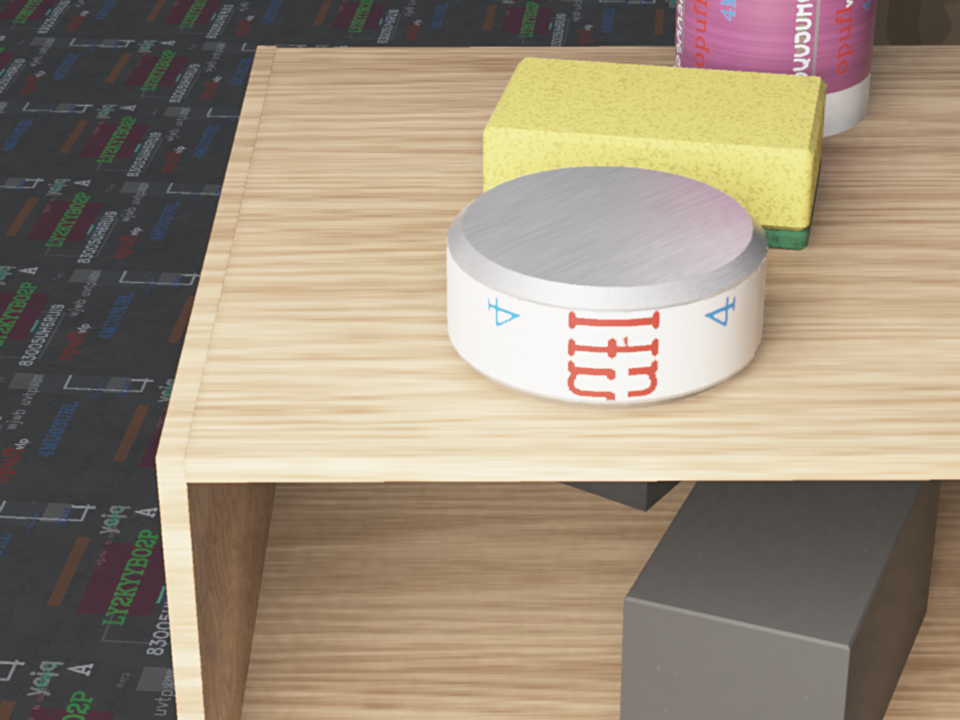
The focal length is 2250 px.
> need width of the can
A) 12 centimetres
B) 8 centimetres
B
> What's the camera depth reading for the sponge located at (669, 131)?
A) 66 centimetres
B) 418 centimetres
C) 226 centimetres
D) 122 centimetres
A
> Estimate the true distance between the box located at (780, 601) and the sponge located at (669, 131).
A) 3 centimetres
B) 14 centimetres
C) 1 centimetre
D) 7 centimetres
B
